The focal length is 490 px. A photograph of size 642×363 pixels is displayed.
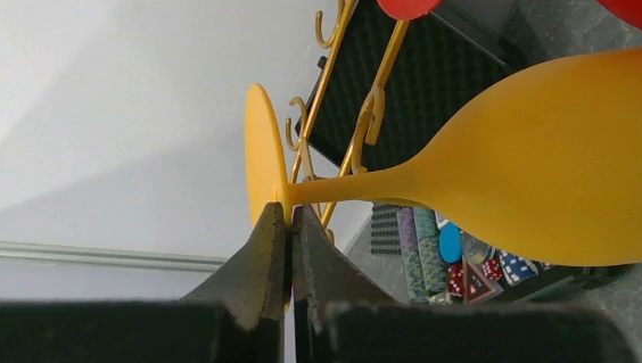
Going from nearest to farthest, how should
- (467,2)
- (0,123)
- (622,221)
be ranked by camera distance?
1. (622,221)
2. (467,2)
3. (0,123)

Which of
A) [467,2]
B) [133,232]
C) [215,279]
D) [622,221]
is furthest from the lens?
[133,232]

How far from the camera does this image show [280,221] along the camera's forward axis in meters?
0.125

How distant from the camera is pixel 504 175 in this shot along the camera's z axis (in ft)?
0.534

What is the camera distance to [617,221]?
165 mm

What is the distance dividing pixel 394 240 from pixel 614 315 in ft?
1.405

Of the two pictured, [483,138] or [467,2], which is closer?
[483,138]

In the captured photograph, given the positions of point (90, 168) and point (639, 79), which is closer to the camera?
point (639, 79)

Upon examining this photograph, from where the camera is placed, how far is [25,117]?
76.5 centimetres

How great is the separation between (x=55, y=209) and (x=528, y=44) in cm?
89.2

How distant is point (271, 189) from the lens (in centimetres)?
15.2

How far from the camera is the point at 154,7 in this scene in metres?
0.637

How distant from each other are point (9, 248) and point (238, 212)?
508mm

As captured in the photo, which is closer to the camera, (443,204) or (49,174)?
(443,204)

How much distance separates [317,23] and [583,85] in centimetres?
54.0

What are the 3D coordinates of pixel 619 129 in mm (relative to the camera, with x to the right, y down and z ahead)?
(96, -17, 162)

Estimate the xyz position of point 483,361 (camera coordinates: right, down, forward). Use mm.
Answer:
(10, 12, 33)

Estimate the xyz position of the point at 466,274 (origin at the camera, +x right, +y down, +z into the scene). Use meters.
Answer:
(0.172, 0.110, 0.602)

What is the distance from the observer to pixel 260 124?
0.163 metres

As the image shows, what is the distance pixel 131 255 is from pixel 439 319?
1167 mm

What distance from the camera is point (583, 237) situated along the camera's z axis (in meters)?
0.168

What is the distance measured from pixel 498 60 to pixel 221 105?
1.414ft

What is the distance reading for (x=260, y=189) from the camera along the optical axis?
0.171 m
